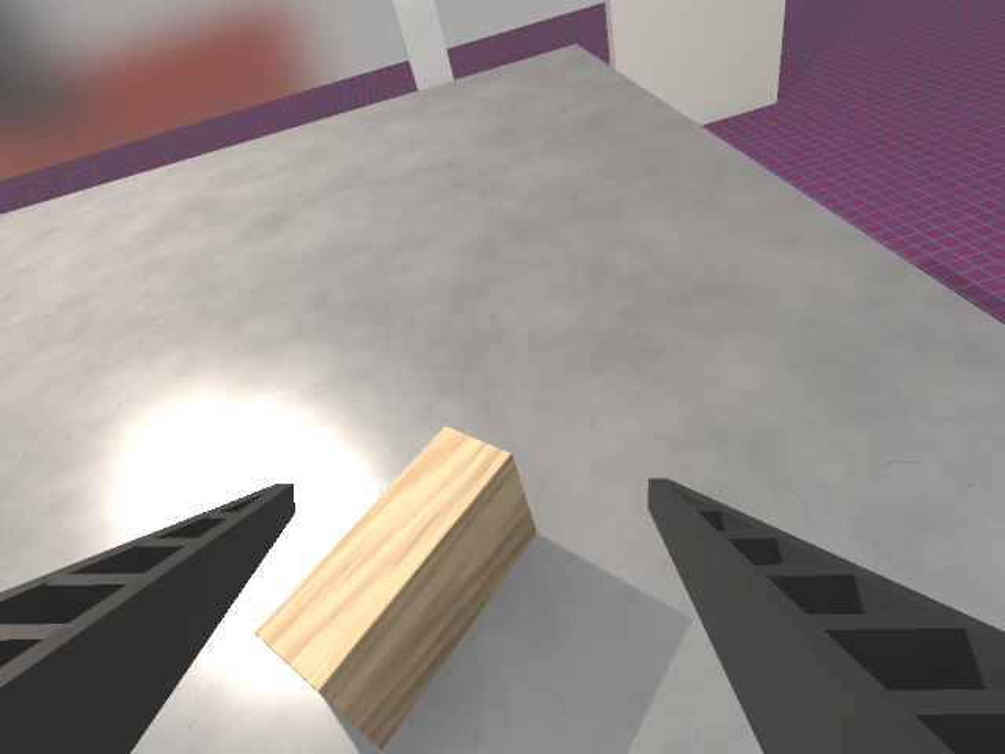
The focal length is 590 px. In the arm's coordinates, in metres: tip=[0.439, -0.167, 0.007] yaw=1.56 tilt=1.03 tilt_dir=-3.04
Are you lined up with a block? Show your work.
Block: at (405, 583)
Where the gripper would land if lowered straight down: (530, 639)
Offset right in the picture: about -0.028 m
Offset up in the picture: about -0.002 m
Picture right, in the arm's axes = (cos(yaw), sin(yaw)) = (cos(1.56), sin(1.56)) = (0.011, 1.000)
Picture up, in the arm's axes = (-sin(yaw), cos(yaw)) = (-1.000, 0.011)
Move = offset right * picture right + offset up * picture up = -0.028 * (0.011, 1.000) + (-0.002) * (-1.000, 0.011) = (0.002, -0.028) m
Target = tip + move = (0.439, -0.167) + (0.002, -0.028) = (0.441, -0.195) m
Distance to move = sqrt(0.002^2 + (-0.028)^2) = 0.028 m
Lined up (within 0.02 m)? 0.028 >= 0.02, so no
